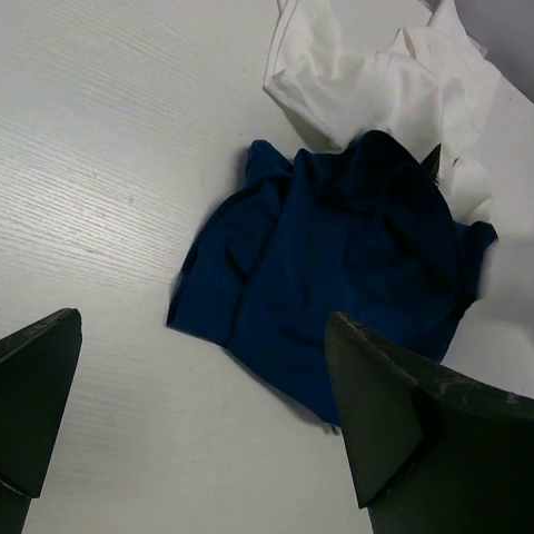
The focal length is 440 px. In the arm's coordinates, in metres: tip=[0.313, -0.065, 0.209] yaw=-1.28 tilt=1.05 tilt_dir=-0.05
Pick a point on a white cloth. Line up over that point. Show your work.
White cloth: pixel (423, 91)
Going straight down, the gripper lands at: (77, 311)
Gap right in the image ≈ 0.308 m
Gap up in the image ≈ 0.212 m
Image right, in the arm's axes = (cos(yaw), sin(yaw)) = (cos(-1.28), sin(-1.28)) = (0.287, -0.958)
Image up, in the arm's axes = (-sin(yaw), cos(yaw)) = (0.958, 0.287)
Move = gap right × image right + gap up × image up = 0.308 × (0.287, -0.958) + 0.212 × (0.958, 0.287) = (0.291, -0.234) m
New position = tip + move = (0.313, -0.065) + (0.291, -0.234) = (0.604, -0.299) m
Length of the move = √(0.291² + (-0.234)²) = 0.373 m
Lined up before the move (within 0.02 m)? 0.373 ≥ 0.02, so no
